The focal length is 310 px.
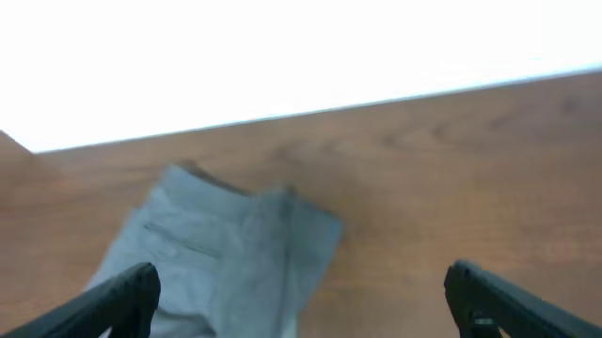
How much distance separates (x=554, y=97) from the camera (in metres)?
0.587

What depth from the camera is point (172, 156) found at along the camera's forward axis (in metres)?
0.591

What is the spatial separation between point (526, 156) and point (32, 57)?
2.683 ft

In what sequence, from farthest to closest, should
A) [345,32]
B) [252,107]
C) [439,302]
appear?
[252,107]
[345,32]
[439,302]

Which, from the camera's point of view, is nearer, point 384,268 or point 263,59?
point 384,268

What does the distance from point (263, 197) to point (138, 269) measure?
0.342 metres

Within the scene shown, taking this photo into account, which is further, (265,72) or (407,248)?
(265,72)

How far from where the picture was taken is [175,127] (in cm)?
62.0

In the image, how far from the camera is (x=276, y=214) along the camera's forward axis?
403 mm

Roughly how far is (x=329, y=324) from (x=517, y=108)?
52.6cm

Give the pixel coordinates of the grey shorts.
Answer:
(227, 263)

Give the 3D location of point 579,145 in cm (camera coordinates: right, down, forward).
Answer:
(47.5, -4.3, 51.8)

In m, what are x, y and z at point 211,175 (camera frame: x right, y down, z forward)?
(-0.167, 0.010, 0.555)

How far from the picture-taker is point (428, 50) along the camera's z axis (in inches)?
20.91

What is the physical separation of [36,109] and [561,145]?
0.935 m

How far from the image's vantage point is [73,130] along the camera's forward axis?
601 mm

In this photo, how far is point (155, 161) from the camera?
0.587 meters

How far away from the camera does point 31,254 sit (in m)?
0.494
